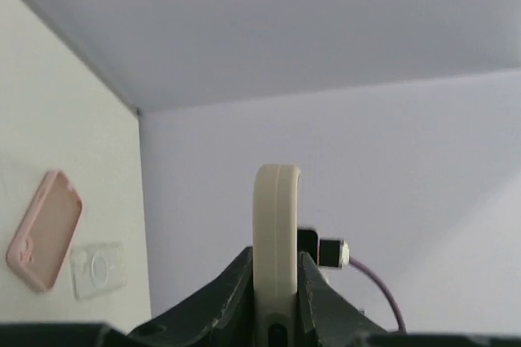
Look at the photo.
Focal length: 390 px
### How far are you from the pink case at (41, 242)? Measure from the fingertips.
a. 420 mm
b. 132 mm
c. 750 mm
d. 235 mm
a. 420 mm

